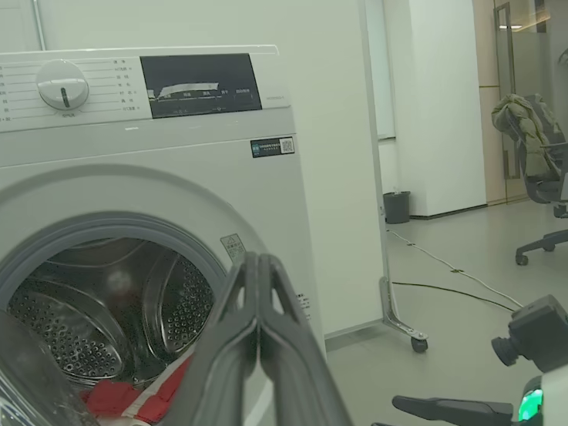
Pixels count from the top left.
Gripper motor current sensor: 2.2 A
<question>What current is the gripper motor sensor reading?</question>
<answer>2.2 A</answer>
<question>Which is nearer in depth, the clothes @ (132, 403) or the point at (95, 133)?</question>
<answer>the point at (95, 133)</answer>
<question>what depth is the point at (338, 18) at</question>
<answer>106.2 centimeters</answer>
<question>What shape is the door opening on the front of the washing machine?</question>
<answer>The door opening is round.</answer>
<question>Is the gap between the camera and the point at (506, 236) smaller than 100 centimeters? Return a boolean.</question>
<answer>false</answer>
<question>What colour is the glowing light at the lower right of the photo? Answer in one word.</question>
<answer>Green</answer>
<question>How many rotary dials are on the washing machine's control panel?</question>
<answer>One dial</answer>
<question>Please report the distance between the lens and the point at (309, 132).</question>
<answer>107.6 centimeters</answer>
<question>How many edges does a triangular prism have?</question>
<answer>Nine edges</answer>
